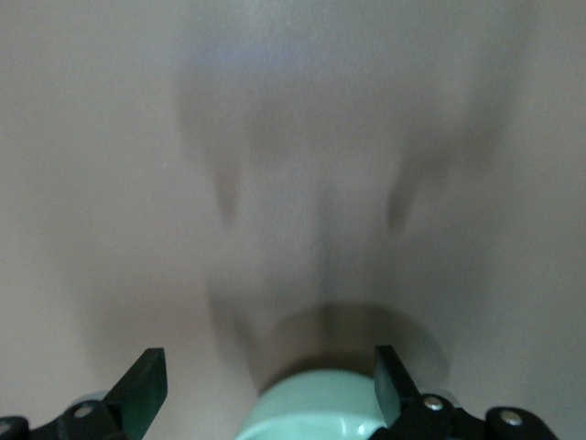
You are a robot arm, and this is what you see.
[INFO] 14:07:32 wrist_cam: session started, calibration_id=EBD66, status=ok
Could you tell me how far apart the spot at [316, 409] and the point at [37, 61] really are, in mm? A rough figure will do. 220
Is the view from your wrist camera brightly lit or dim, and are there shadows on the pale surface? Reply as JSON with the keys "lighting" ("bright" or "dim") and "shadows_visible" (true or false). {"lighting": "dim", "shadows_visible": true}
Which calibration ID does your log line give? EBD66
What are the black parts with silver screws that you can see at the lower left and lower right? Your gripper's fingers
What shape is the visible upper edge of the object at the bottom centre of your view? Rounded, like a dome
